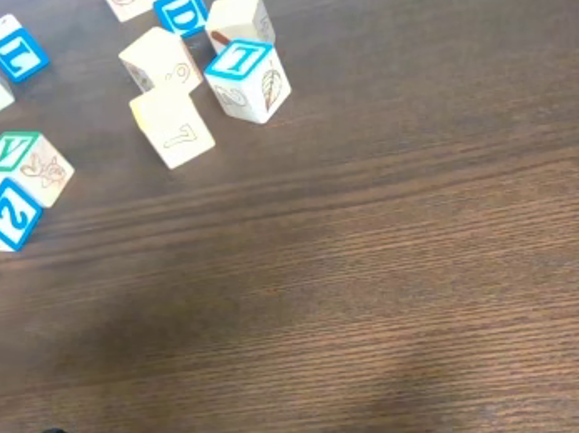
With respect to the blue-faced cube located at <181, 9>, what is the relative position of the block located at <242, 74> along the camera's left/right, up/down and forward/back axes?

Right by 5.5 centimeters, down by 7.1 centimeters, back by 7.7 centimeters.

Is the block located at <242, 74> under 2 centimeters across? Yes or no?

No.

